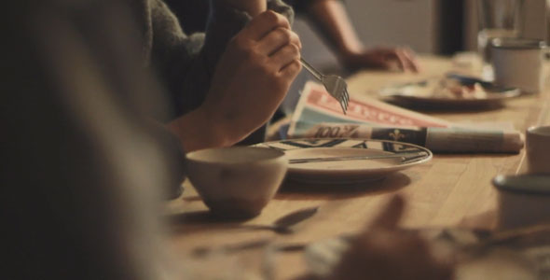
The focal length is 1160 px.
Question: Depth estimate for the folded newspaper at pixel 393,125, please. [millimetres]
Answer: Depth: 1882 millimetres.

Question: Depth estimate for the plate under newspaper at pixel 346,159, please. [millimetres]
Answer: Depth: 1650 millimetres.

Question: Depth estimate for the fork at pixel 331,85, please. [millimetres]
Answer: Depth: 1702 millimetres.

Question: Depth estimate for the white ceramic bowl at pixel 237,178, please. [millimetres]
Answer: Depth: 1357 millimetres.

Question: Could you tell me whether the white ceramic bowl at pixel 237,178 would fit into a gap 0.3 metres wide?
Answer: yes

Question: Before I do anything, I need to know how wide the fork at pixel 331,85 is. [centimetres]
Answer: Looks like 2.7 centimetres.

